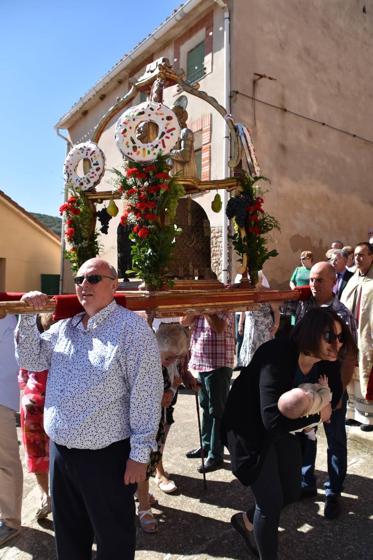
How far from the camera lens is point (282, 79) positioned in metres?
10.4

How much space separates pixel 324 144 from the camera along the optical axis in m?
11.2

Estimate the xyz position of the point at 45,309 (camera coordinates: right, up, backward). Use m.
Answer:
(-0.70, -0.15, -2.12)

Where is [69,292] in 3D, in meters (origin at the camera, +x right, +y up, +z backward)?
(-4.18, -0.46, -15.09)

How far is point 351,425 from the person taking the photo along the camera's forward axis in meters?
4.82

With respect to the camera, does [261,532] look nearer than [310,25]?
Yes

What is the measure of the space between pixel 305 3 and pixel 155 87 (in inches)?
365

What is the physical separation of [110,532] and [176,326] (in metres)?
1.48

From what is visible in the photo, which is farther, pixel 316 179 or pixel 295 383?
pixel 316 179

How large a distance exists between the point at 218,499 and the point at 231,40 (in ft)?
30.5

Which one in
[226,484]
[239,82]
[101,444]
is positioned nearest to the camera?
[101,444]

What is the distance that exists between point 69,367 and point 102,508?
2.19ft

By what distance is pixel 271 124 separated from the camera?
1003cm

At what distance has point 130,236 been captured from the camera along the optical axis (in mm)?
3182

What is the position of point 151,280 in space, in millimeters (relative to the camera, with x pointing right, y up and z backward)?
(-255, -1, -3113)

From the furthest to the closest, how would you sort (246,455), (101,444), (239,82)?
(239,82) → (246,455) → (101,444)

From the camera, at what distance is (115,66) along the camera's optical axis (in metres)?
12.2

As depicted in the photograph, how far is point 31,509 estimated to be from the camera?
329cm

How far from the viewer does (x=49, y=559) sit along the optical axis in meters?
2.67

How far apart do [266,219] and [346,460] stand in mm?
2234

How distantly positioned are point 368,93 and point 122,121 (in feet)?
38.8

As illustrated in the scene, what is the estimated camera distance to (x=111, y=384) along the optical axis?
2.00 m

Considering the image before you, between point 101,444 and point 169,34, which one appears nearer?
point 101,444
